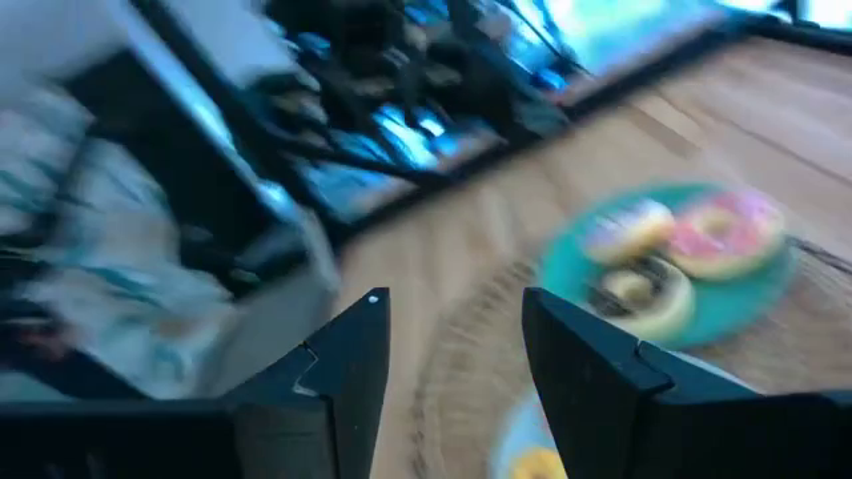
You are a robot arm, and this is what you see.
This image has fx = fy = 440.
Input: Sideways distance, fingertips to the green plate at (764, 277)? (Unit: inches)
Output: 10in right
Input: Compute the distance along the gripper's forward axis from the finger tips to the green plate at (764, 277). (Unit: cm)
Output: about 20cm
